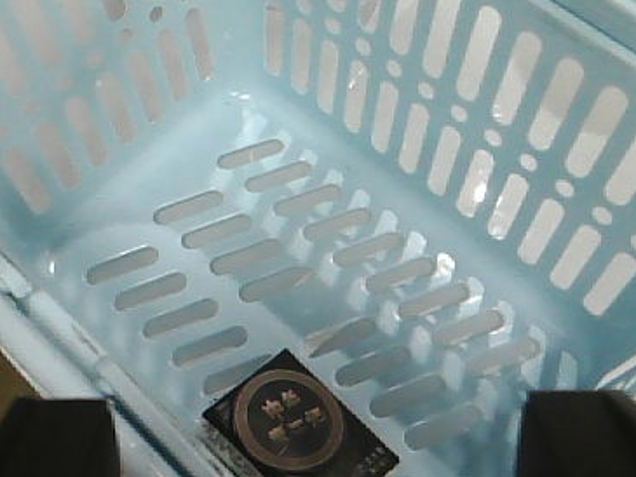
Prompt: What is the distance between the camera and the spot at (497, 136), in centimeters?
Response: 37.6cm.

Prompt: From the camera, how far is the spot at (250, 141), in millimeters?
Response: 477mm.

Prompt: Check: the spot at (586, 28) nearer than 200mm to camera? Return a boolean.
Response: False

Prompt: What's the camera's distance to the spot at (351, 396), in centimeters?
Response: 41.2cm.

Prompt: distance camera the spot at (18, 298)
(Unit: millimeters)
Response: 248mm.

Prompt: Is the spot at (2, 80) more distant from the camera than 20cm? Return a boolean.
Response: True

